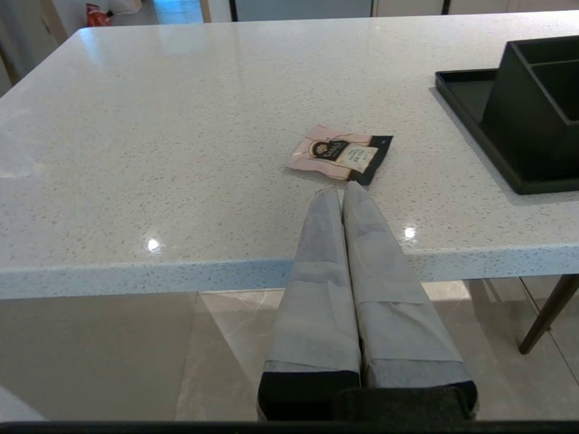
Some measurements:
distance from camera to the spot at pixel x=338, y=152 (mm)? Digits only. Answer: 404
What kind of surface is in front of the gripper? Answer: It is a glossy, pale speckled countertop.
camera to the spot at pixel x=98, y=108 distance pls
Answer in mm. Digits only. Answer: 503
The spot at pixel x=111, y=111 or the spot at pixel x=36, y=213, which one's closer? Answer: spot at pixel x=36, y=213
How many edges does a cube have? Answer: 12 edges
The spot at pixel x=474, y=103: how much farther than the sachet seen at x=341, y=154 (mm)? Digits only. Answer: 77
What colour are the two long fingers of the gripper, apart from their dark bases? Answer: Light grey
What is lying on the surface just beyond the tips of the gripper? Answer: A small pink and black packet
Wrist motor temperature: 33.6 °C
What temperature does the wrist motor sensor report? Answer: 33.6 °C
